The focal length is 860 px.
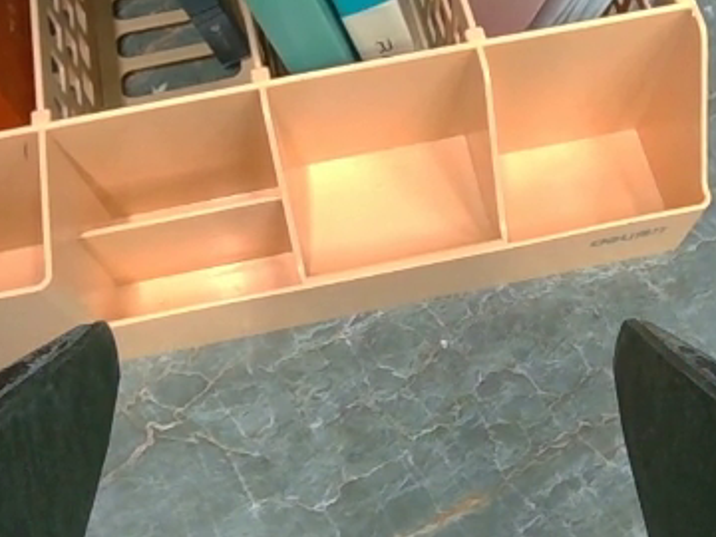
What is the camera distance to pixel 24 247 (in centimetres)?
38.3

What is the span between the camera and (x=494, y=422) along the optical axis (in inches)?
13.66

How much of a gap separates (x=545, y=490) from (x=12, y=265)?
0.245 metres

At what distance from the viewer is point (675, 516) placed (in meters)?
0.120

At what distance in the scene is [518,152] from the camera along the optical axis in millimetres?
388

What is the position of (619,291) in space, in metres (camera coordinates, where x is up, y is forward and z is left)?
(-0.010, 0.365, -0.112)

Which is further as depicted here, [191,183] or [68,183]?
[191,183]

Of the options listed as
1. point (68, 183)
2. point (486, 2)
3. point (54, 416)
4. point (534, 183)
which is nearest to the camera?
point (54, 416)

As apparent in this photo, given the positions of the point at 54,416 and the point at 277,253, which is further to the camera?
the point at 277,253

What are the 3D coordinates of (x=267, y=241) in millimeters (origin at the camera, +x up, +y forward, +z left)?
(11, 357, 37)

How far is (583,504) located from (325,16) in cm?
20.7

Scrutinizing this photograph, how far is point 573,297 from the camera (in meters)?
0.365

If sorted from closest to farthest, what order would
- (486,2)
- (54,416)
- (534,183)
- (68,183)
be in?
1. (54,416)
2. (68,183)
3. (486,2)
4. (534,183)

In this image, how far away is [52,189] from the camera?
0.311 meters

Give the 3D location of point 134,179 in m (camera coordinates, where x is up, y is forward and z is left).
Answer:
(0.036, 0.352, 0.091)

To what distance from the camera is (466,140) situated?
0.362 meters

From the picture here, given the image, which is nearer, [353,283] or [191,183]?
[353,283]

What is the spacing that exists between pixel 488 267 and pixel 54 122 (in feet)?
0.572

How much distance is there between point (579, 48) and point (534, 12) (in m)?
0.022

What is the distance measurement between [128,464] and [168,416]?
0.024 m

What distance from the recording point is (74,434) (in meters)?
0.130

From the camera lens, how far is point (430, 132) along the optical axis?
0.359 m

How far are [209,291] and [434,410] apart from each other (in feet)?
0.347
